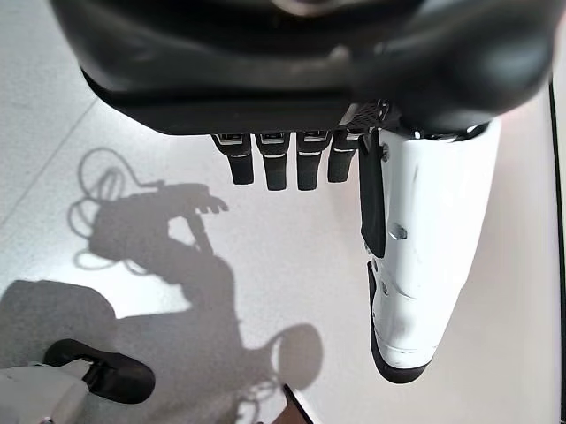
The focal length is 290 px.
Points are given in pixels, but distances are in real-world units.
Input: So how far is point (137, 307) from point (378, 398)?
Output: Approximately 0.654m
Input: distance from camera to point (42, 212)?
Output: Approximately 0.500m
Input: please estimate depth for point (52, 54)
Output: Approximately 0.555m
Input: How far does the camera sit from point (270, 316)?
Output: Approximately 0.665m
Input: Farther one, point (137, 307) or point (378, 398)?
Output: Point (378, 398)
Input: How far from the camera would you say point (194, 300) is?
Output: Approximately 0.591m
